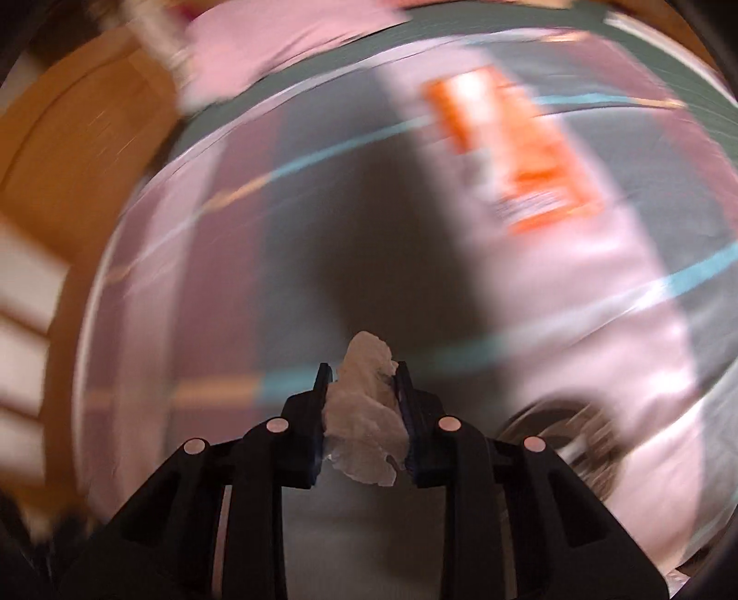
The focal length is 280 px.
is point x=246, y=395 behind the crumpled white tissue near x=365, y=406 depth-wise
yes
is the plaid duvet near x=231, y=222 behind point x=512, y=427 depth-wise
yes
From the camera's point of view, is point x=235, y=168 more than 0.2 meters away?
yes
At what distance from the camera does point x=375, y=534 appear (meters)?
0.118 meters
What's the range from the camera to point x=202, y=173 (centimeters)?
34.7 centimeters
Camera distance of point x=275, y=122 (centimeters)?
32.4 centimeters
